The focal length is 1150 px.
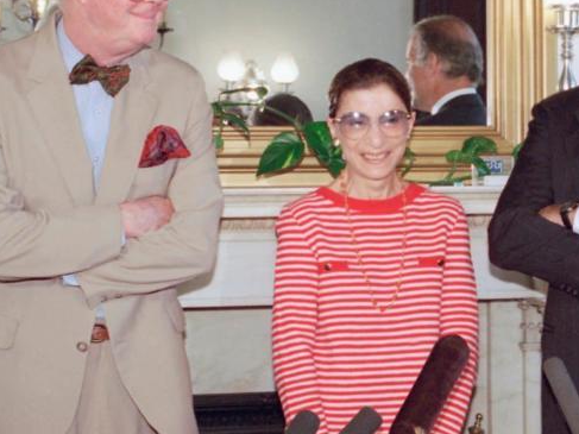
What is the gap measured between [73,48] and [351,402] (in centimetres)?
92

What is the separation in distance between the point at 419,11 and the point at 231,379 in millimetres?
1230

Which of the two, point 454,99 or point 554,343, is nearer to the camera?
point 554,343

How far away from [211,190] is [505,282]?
115cm

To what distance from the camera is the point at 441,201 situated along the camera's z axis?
2438mm

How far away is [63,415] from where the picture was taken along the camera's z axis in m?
2.29

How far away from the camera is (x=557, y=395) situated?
1241 millimetres

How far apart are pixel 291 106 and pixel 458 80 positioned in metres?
0.52

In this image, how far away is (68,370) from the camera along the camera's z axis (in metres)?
2.29

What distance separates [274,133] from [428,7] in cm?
61

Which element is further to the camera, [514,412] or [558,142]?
[514,412]

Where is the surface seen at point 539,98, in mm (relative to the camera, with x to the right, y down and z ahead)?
(747, -356, 3406)

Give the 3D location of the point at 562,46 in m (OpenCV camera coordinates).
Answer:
(0.79, -0.49, 3.28)

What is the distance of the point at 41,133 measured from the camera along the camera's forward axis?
7.57ft

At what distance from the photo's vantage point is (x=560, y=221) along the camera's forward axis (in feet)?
8.01

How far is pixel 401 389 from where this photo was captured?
7.53 ft

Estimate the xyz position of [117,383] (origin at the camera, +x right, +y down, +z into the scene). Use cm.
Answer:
(-35, 34, 236)

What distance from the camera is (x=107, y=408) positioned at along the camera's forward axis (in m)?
2.35

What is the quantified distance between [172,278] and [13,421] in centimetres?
41

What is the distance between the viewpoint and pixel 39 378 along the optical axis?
2.28m

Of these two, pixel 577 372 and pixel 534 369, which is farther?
pixel 534 369
